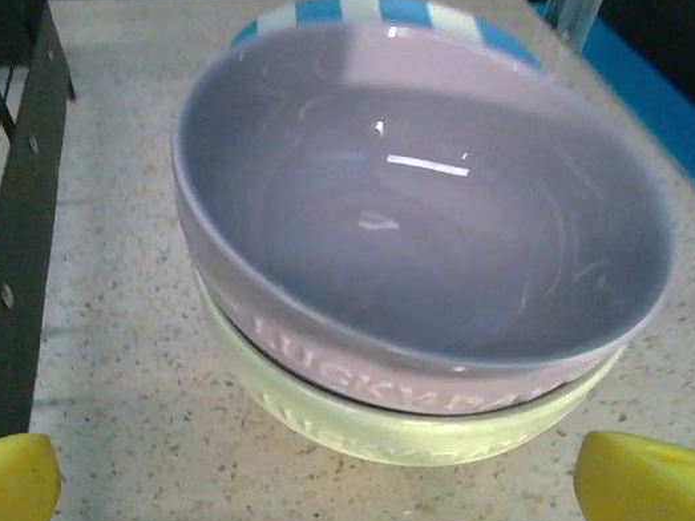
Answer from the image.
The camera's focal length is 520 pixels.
- Thinking about the bowls at [412, 197], would the pale green bowl at [400, 425] need to go farther away from the camera or closer to the camera to end up in the same spot?
= farther
- Is the bowls at [412, 197] narrow enough for fingers limited to a 6 cm opening?
= no
- The pale green bowl at [400, 425] remains still. In the picture, must the bowls at [412, 197] travel down or up to get to it?
= down
